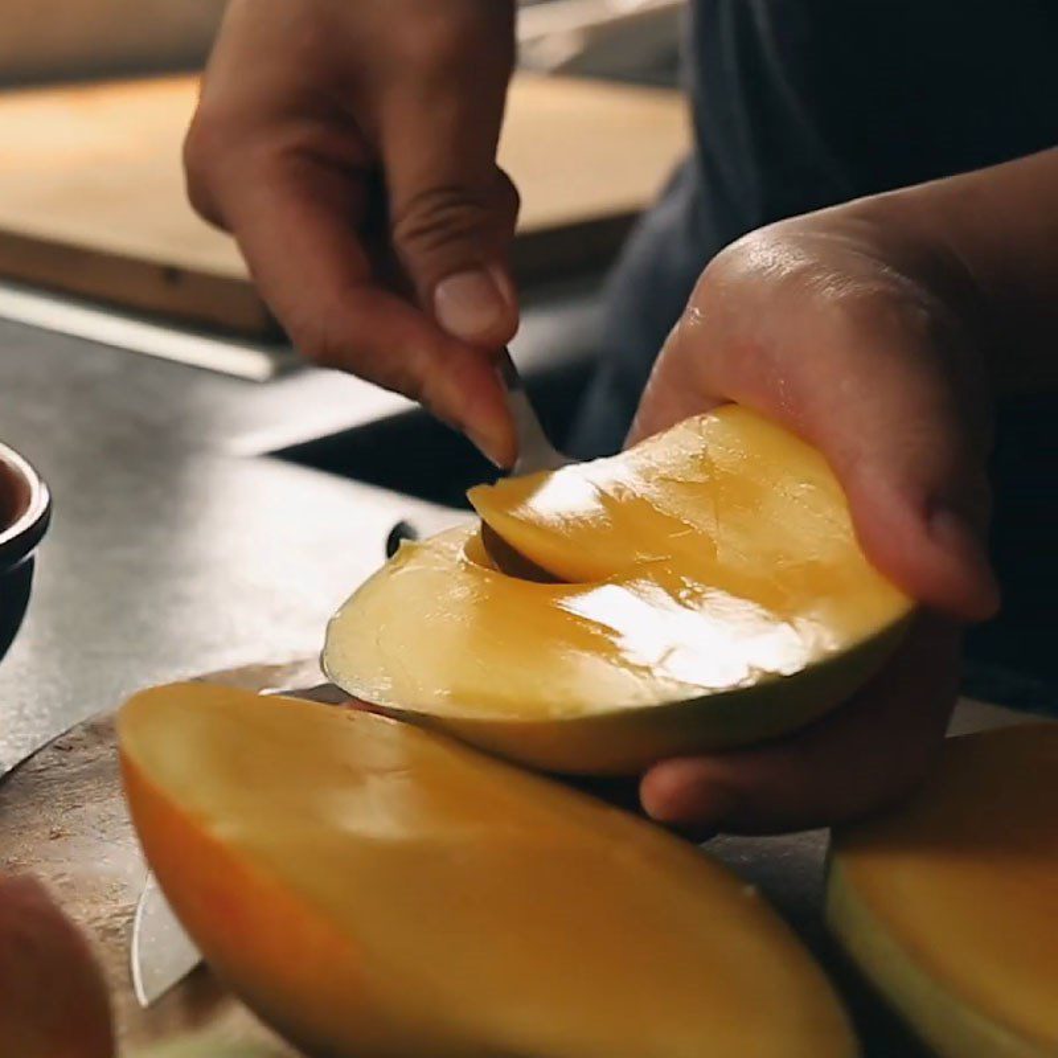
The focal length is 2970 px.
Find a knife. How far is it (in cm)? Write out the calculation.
Pixel: (156, 914)
Edges: (132, 989), (406, 525)
Size in pixels = √((406 - 132)² + (989 - 525)²) = 539 px
Actual size ≈ 10.7 cm
Depth = focal length × actual size / size in pixels = 2970 × 10.7 / 539 = 59.0 cm
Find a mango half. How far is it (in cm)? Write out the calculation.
Pixel: (630, 605)
Edges: (324, 664), (864, 561)
Size in pixels = √((864 - 324)² + (664 - 561)²) = 550 px
Actual size ≈ 10.9 cm
Depth = focal length × actual size / size in pixels = 2970 × 10.9 / 550 = 58.9 cm
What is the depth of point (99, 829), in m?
0.644
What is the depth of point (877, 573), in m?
0.576
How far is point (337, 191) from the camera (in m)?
0.759
